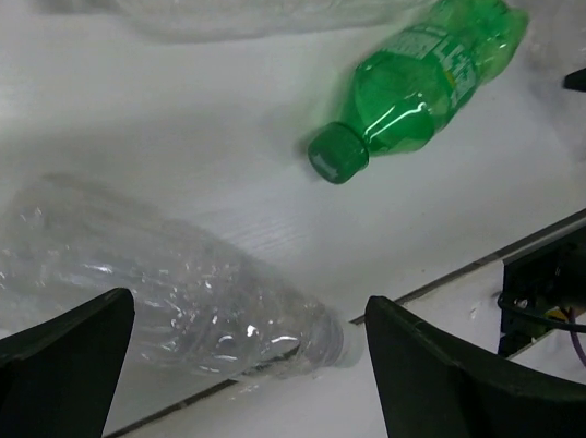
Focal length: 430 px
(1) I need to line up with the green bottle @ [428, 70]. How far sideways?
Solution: right 93 millimetres
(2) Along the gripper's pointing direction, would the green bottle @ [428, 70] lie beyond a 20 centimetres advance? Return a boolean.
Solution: false
